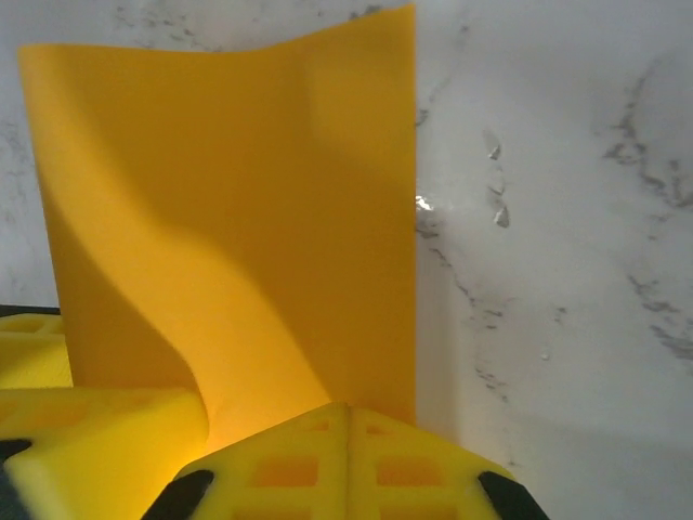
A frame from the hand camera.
If you stretched a string from the point at column 507, row 234 straight to the point at column 576, row 340, how long would it be (centimeters)? Leave out the unit.
1.9
Tell me the distance from the viewpoint to the point at column 344, row 244. Use centimeters. Leave out the unit.
8.7
What depth does the camera see the point at column 432, row 203 at (centimeters)? Leave out the unit.
7.4
Please tell me the depth of the point at column 507, row 234 as seen from the camera. Use centimeters. Leave out the unit.
6.7
please estimate depth for the point at column 179, row 310
Use centimeters. Leave out the unit.
11.3
What is the depth value of the point at column 444, row 109 (centimeters)? Leave out the unit.
7.0
